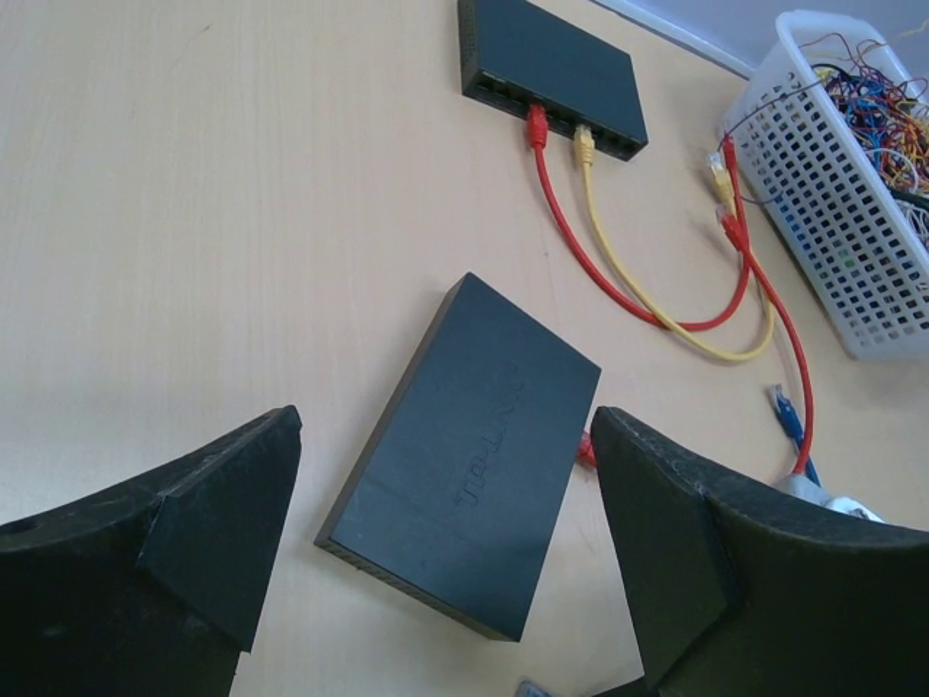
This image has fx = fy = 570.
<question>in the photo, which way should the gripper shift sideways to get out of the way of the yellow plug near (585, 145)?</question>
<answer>left</answer>
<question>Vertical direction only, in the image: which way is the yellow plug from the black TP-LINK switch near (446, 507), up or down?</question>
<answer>up</answer>
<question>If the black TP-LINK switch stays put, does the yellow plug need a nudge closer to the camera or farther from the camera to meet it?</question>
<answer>closer</answer>
